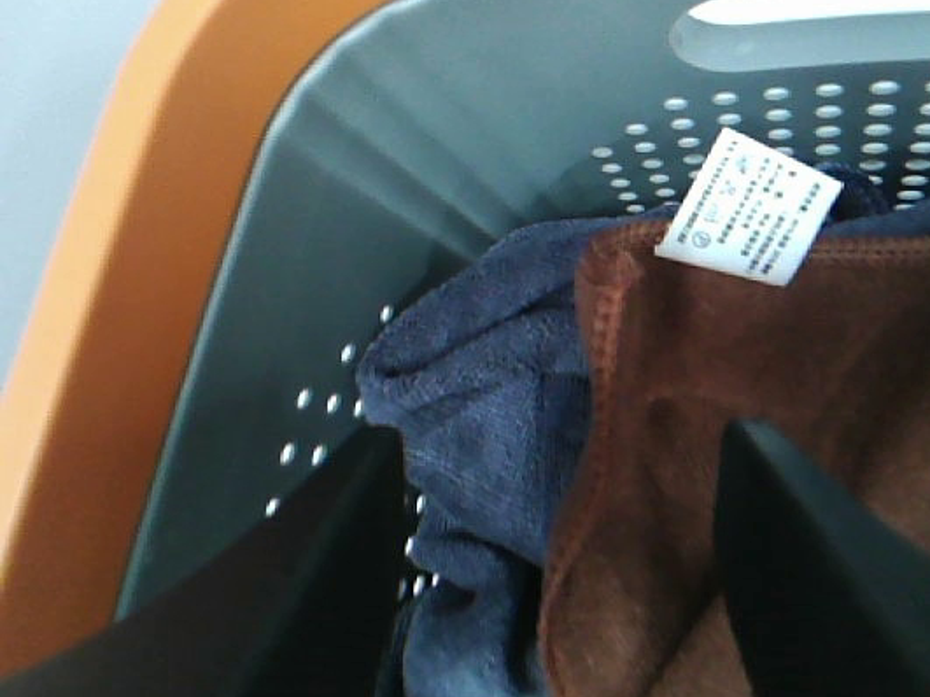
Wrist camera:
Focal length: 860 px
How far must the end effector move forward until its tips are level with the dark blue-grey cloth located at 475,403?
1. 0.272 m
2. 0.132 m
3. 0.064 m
3
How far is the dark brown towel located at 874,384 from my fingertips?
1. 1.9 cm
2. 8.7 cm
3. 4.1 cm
2
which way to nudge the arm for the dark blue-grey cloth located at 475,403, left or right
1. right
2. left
2
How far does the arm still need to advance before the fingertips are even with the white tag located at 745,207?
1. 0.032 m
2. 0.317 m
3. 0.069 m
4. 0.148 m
3
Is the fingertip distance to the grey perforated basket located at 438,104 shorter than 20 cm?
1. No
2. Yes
2
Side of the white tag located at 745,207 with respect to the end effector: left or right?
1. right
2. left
1
